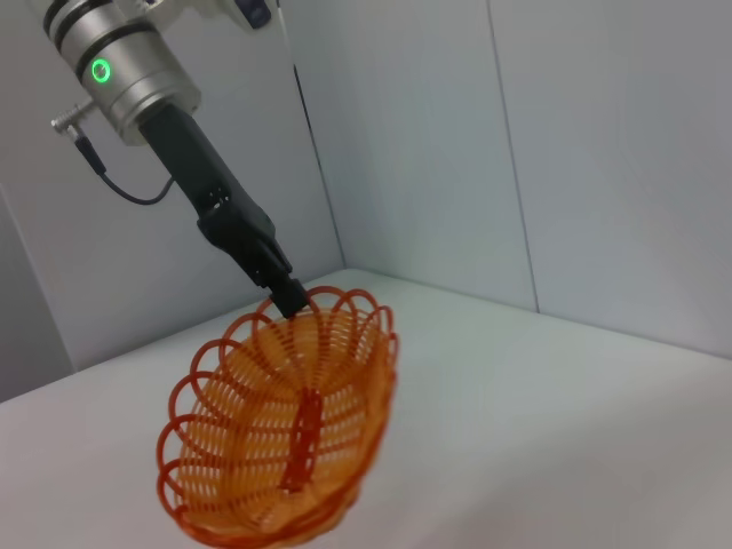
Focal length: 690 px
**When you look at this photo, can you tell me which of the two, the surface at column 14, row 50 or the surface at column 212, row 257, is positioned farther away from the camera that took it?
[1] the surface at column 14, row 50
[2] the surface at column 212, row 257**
2

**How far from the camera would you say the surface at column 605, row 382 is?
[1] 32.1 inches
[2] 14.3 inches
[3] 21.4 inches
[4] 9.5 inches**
3

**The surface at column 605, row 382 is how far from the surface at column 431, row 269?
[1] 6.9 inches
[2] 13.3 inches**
2

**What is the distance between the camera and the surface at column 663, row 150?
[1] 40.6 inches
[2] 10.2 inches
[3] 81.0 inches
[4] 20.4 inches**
4

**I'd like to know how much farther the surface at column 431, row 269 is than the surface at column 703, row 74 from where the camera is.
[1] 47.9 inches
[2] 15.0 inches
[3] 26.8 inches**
2

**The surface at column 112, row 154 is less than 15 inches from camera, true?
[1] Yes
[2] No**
2

